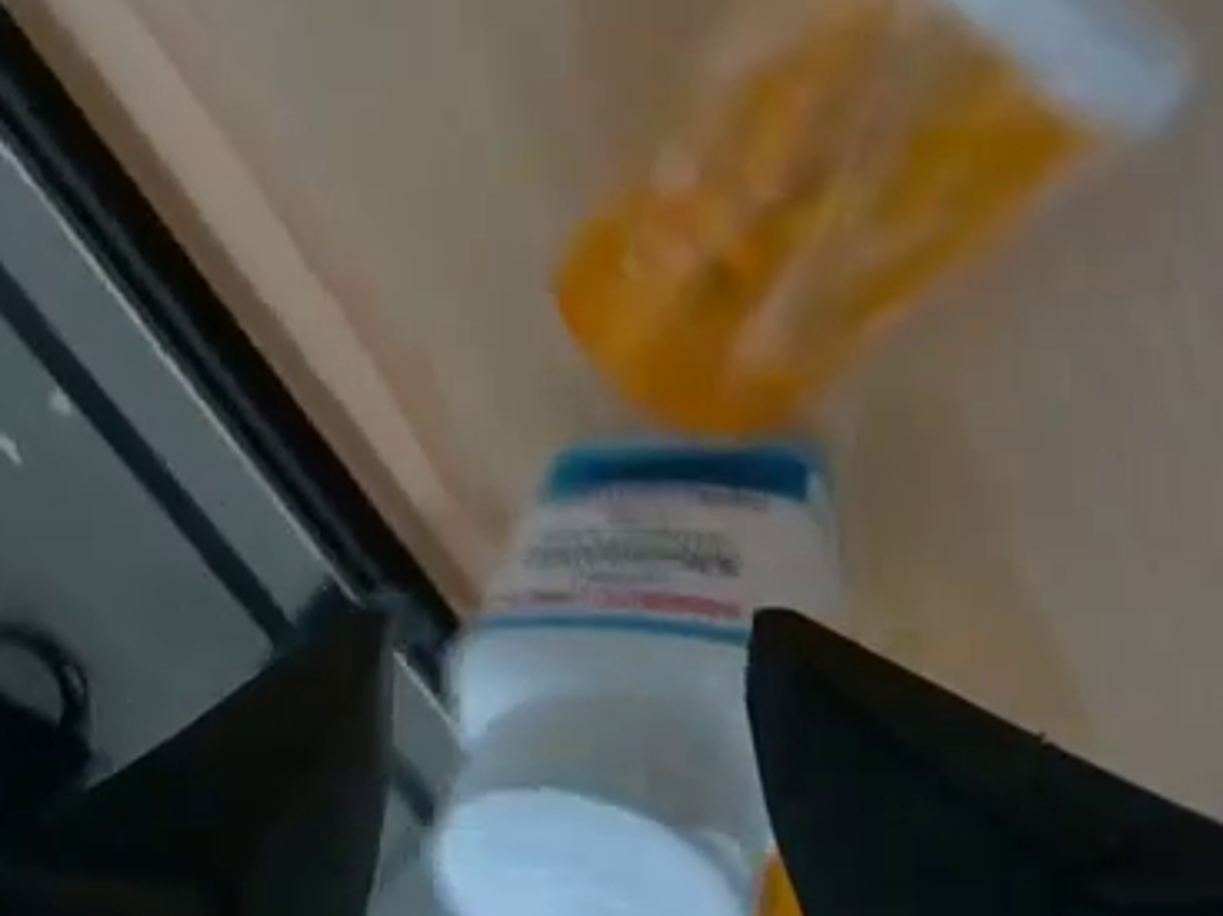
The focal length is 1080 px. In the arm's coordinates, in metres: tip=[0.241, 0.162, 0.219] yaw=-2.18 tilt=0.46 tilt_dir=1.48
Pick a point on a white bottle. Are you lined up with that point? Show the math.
White bottle: at (628, 697)
Spot straight below the gripper: (706, 442)
Error right in the image ≈ -0.001 m
Error up in the image ≈ -0.021 m
Image right, in the arm's axes = (cos(yaw), sin(yaw)) = (cos(-2.18), sin(-2.18)) = (-0.572, -0.820)
Image up, in the arm's axes = (-sin(yaw), cos(yaw)) = (0.820, -0.572)
Move = error right × image right + error up × image up = -0.001 × (-0.572, -0.820) + (-0.021) × (0.820, -0.572) = (-0.017, 0.013) m
Target = tip + move = (0.241, 0.162) + (-0.017, 0.013) = (0.224, 0.175) m
Length of the move = √((-0.017)² + 0.013²) = 0.021 m
Lined up (within 0.02 m)? 0.021 ≥ 0.02, so no
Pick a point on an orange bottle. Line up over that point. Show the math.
Orange bottle: at (821, 184)
Spot straight below the gripper: (706, 442)
Error right in the image ≈ 0.010 m
Error up in the image ≈ 0.038 m
Image right, in the arm's axes = (cos(yaw), sin(yaw)) = (cos(-2.18), sin(-2.18)) = (-0.572, -0.820)
Image up, in the arm's axes = (-sin(yaw), cos(yaw)) = (0.820, -0.572)
Move = error right × image right + error up × image up = 0.010 × (-0.572, -0.820) + 0.038 × (0.820, -0.572) = (0.025, -0.030) m
Target = tip + move = (0.241, 0.162) + (0.025, -0.030) = (0.266, 0.132) m
Length of the move = √(0.025² + (-0.030)²) = 0.039 m
Lined up to begin with (within 0.02 m)? 0.039 ≥ 0.02, so no
